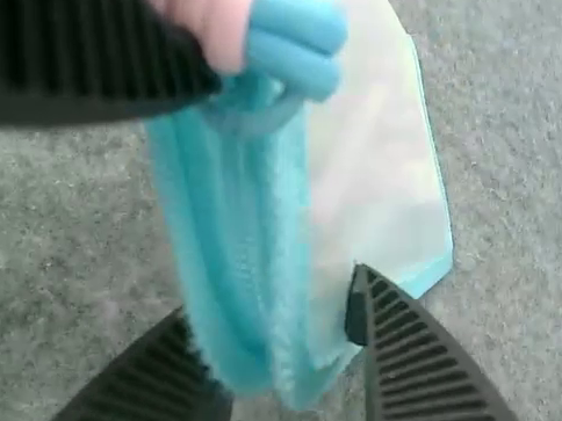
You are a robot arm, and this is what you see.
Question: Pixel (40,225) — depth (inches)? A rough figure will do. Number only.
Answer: 8

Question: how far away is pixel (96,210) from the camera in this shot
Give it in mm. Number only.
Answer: 200

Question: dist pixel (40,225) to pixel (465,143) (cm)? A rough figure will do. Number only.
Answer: 23

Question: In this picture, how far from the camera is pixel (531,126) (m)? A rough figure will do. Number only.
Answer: 0.34

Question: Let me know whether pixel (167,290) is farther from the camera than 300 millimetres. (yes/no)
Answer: No.

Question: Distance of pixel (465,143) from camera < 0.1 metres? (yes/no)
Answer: No.

